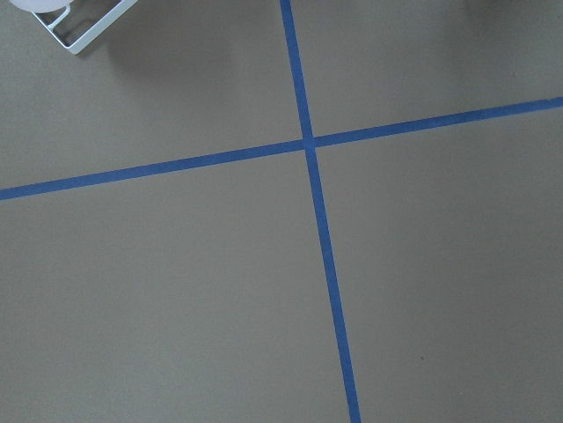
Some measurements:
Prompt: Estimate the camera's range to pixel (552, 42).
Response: ~0.396 m.

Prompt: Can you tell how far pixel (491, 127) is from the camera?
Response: ~0.396 m.

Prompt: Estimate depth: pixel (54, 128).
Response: ~0.395 m.

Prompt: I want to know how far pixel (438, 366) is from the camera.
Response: ~0.398 m.

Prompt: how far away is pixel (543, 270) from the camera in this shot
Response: ~0.397 m.

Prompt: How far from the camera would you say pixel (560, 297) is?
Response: ~0.397 m.

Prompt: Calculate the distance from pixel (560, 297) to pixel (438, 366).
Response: ~0.137 m.

